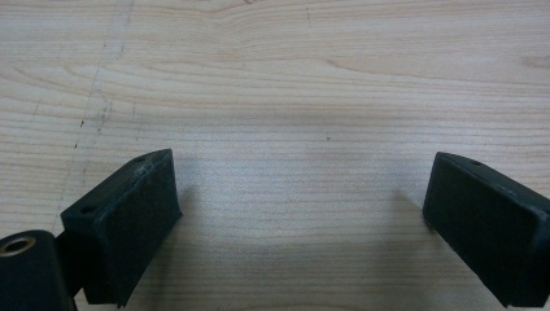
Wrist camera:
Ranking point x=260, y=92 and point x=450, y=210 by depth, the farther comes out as point x=260, y=92.
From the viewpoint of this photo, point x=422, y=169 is 121mm away.
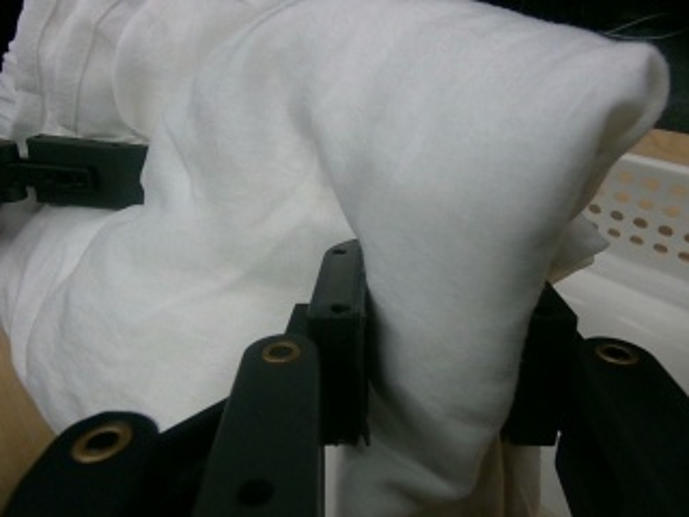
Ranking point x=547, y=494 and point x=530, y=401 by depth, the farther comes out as point x=547, y=494.
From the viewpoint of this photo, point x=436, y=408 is 79mm away.
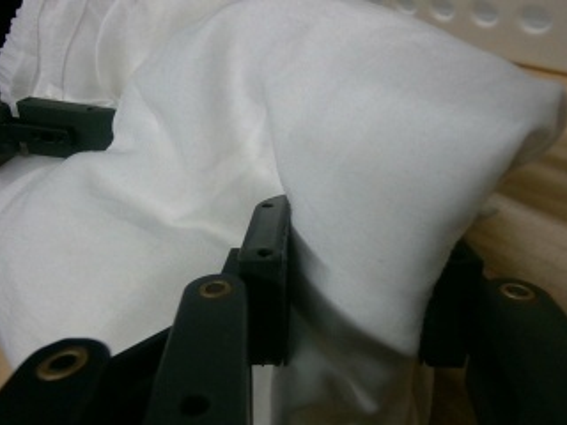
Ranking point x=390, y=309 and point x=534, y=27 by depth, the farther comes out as point x=534, y=27.
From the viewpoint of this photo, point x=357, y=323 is 78mm away.
